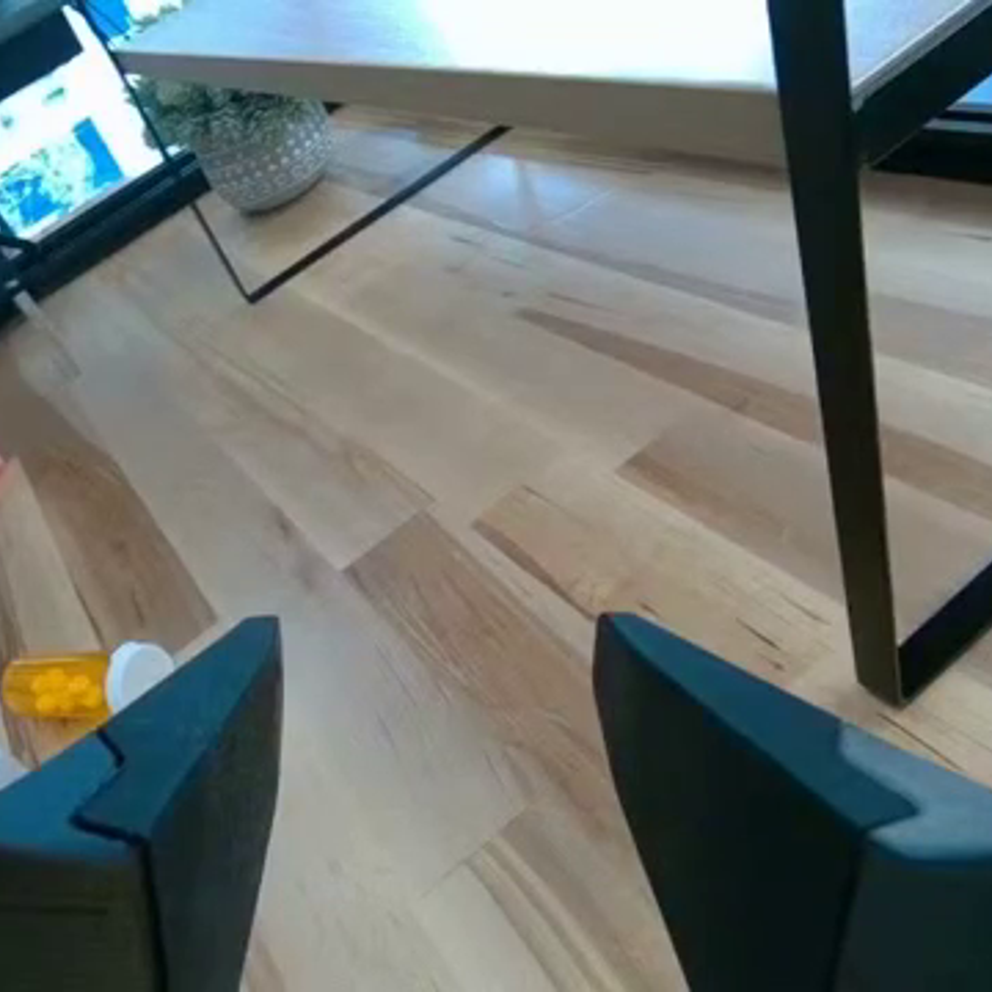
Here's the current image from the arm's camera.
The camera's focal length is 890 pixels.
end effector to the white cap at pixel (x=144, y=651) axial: 6.4 inches.
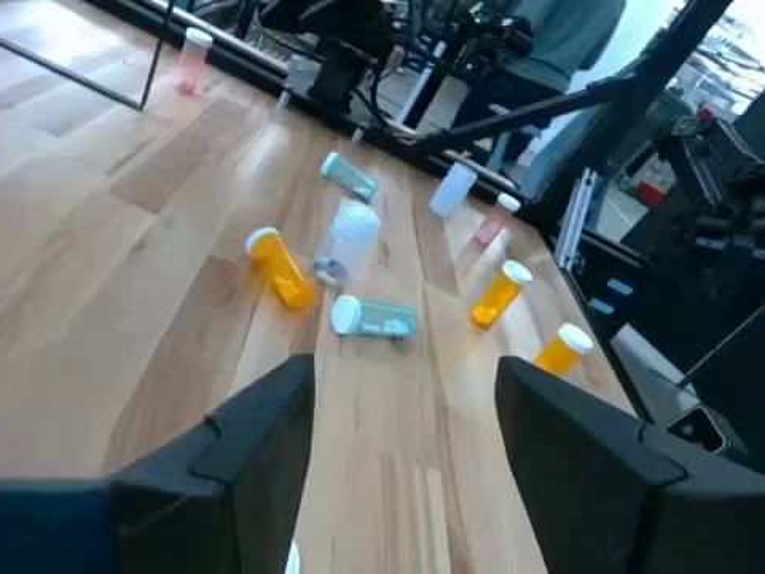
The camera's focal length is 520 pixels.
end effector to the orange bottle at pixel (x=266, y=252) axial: 10.2 inches.
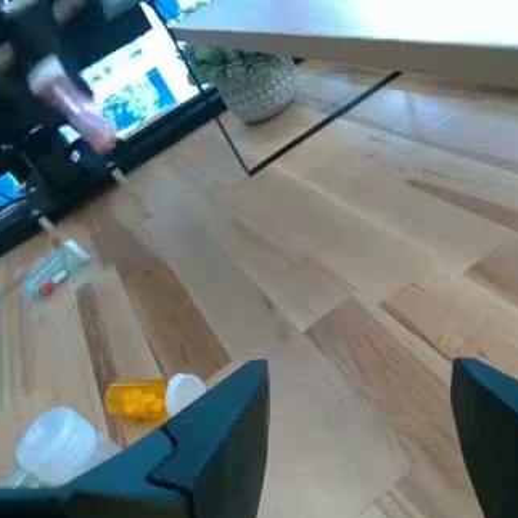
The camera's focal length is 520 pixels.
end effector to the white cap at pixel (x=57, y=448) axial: 5.1 inches.
